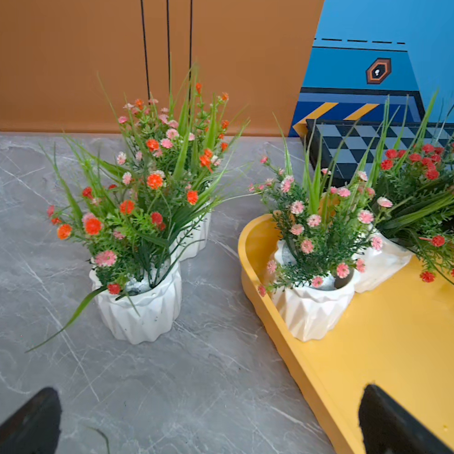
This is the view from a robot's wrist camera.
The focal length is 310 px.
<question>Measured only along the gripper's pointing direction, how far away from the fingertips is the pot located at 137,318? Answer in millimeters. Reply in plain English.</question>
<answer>The along-axis distance from the fingertips to the pot located at 137,318 works out to 156 millimeters.</answer>
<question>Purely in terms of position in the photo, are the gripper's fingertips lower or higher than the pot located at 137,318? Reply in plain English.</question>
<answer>The gripper's fingertips are lower in the photo.</answer>
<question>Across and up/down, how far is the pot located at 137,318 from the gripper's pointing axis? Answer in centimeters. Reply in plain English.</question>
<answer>Aligning the claw with the pot located at 137,318 in the gripper's frame takes 6.9 centimeters to the left and 10.9 centimeters down.</answer>
